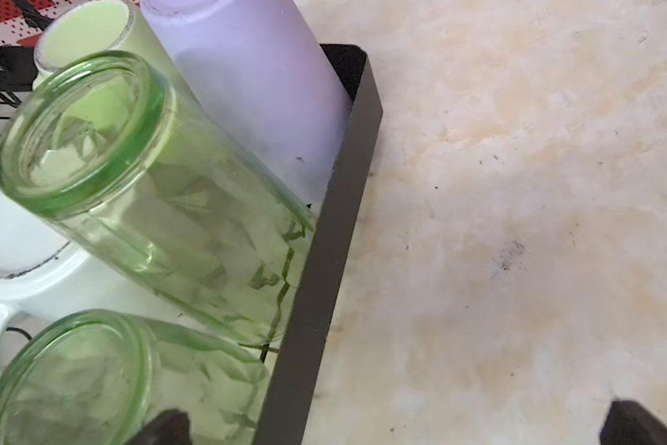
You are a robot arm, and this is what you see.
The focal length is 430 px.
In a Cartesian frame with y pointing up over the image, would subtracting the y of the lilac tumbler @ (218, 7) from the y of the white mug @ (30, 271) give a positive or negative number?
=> negative
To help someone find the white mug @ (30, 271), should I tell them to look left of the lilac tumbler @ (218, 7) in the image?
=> yes
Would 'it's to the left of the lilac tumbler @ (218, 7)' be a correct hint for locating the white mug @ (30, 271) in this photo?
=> yes
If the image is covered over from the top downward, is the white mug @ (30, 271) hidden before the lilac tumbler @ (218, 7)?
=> no
